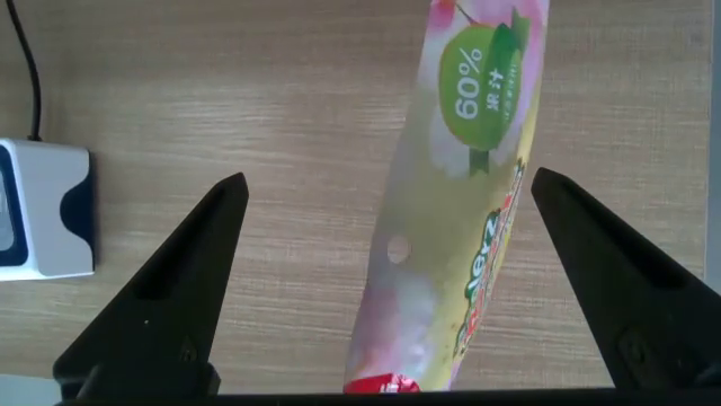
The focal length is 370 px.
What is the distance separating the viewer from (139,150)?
32.0cm

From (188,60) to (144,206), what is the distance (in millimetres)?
132

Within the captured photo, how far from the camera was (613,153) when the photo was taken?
0.281 metres

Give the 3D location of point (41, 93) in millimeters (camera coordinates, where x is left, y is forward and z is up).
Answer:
(292, 332, 97)

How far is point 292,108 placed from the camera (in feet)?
0.993

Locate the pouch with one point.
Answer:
(468, 192)

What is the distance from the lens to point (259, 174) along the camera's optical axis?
1.008 feet

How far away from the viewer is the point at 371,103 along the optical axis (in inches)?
11.65

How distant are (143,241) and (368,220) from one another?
199 millimetres

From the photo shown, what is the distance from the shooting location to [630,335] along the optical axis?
81mm

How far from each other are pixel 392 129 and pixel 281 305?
0.565ft

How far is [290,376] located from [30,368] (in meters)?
0.241

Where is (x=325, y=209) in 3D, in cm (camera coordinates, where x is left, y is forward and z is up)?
(2.9, 30.2, -0.8)

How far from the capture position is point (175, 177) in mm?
316

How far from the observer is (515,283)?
288 millimetres
